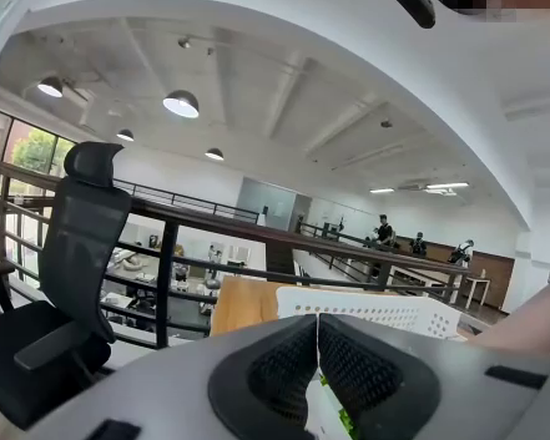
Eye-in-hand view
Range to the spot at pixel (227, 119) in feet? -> Approximately 17.7 feet.
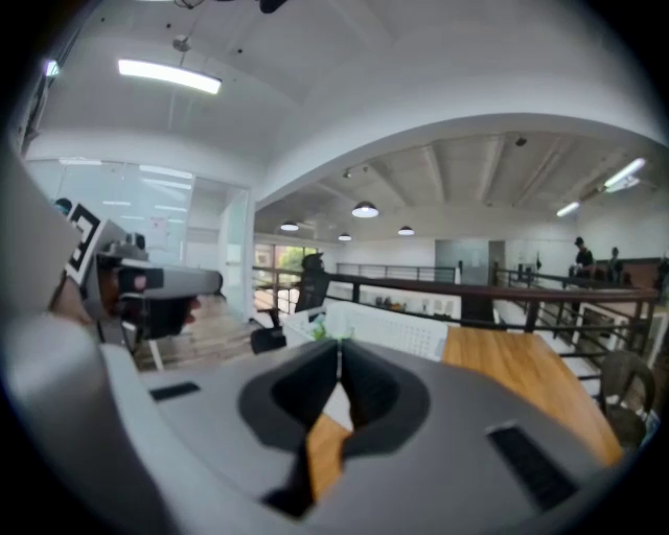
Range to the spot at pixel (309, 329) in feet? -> Approximately 1.4 feet.
